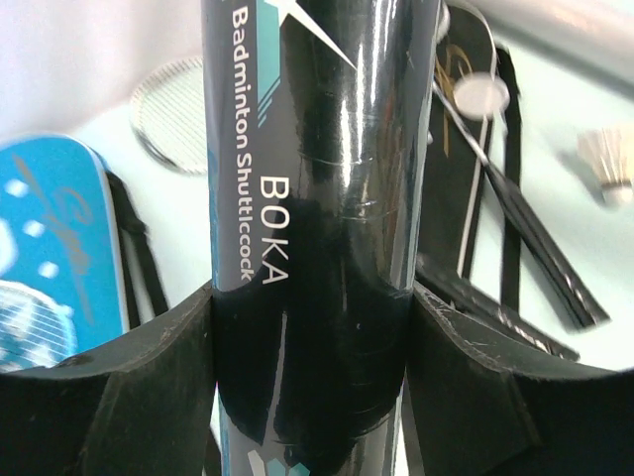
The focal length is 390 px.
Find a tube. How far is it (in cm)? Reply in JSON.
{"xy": [318, 86], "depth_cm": 8.8}
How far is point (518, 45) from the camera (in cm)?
56.3
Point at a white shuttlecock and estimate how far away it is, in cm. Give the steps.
Pixel: (606, 149)
Endpoints: (605, 128), (605, 201)
Span in the image = 201 − 128 = 73 px
Real span ≈ 8.2 cm
Depth = focal length × real span / span in the image = 390 × 8.2 / 73 = 43.8 cm
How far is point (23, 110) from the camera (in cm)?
51.8
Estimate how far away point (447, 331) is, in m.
0.093
